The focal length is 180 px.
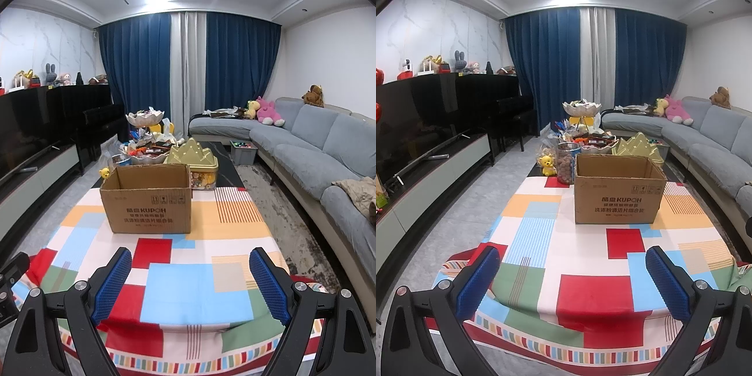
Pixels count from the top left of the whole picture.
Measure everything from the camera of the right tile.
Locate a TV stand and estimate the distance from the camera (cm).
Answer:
[430,185], 99.5 cm

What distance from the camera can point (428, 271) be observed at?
2.417ft

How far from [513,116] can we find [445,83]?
1.002 m

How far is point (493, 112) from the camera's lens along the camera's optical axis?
5.405 ft

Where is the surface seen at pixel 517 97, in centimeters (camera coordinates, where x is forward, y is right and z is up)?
(206.4, -60.9, 119.4)

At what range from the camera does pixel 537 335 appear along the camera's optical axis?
0.233 m

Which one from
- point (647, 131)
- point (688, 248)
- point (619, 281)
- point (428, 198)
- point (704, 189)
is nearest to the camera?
point (619, 281)

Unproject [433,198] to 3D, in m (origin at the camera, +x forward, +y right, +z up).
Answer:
(1.041, -0.949, -0.067)

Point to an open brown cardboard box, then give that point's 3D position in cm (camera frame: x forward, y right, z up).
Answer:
[619, 192], at (41.2, 13.3, -1.0)

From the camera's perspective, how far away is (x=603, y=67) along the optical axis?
2.279 m

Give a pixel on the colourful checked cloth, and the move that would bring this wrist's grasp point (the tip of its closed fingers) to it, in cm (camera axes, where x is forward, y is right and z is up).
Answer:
(583, 260), offset (25.0, 3.7, -12.3)

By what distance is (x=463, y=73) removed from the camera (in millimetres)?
1435

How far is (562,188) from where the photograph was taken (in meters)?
0.650

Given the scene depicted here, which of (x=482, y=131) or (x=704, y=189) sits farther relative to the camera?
(x=482, y=131)

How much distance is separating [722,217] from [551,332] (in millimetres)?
1374

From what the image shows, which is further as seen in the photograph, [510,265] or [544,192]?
[544,192]

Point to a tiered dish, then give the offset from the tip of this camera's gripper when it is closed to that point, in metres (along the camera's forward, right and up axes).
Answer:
(589, 141), offset (0.622, 0.102, 0.242)

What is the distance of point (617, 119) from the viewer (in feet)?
6.470

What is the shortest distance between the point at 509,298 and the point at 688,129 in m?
2.356

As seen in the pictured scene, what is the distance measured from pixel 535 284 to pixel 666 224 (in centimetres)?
39.6

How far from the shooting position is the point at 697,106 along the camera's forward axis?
1.793m

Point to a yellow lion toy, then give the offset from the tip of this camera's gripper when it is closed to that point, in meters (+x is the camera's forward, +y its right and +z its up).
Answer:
(547, 165), offset (0.594, -0.072, 0.133)
